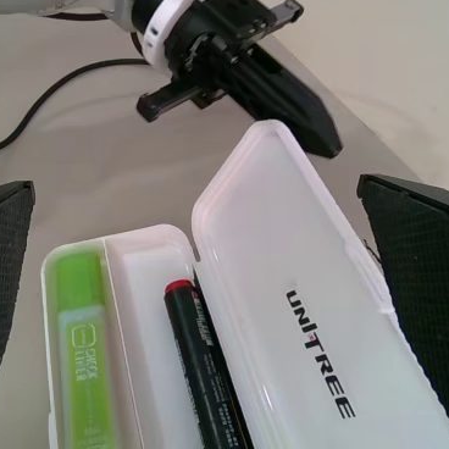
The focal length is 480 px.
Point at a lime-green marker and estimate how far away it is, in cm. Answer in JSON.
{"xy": [86, 387], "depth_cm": 23.2}
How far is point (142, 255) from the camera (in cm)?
29.5
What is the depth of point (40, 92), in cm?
40.8
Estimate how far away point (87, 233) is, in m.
0.310
